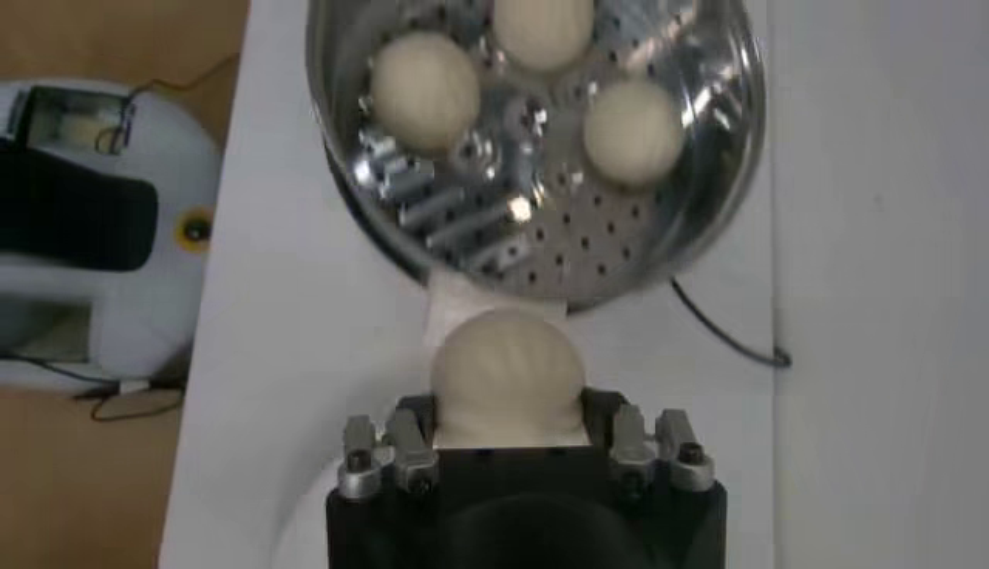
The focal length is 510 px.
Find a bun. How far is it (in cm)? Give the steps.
Pixel: (506, 371)
Edges: (433, 381), (584, 377)
Size in pixels = √((584 - 433)² + (381 - 377)²) = 151 px
Actual size ≈ 7.0 cm
Distance = focal length · actual size / size in pixels = 510 · 7.0 / 151 = 23.6 cm
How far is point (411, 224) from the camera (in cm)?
36.0
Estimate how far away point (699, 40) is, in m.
0.37
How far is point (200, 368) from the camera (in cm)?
45.6
